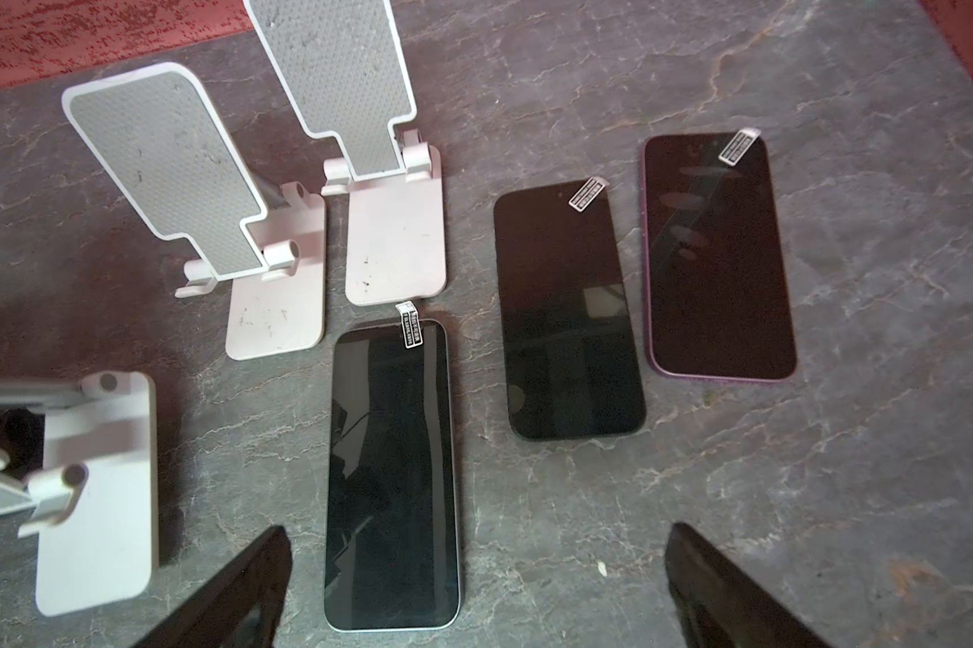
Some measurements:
Tell me the distance between the camera and the phone stand seen at (x=145, y=120).
A: 5.5 centimeters B: 3.1 centimeters C: 9.8 centimeters D: 17.4 centimeters
D: 17.4 centimeters
If you measured the black phone seen at (x=720, y=331) with a tape, what would you get along its longest side?
A: 6.9 centimeters B: 3.3 centimeters C: 30.3 centimeters D: 14.4 centimeters
D: 14.4 centimeters
From the camera, how far is the black phone seen at (x=720, y=331)?
A: 40.4 centimeters B: 5.3 centimeters C: 10.4 centimeters D: 20.5 centimeters
D: 20.5 centimeters
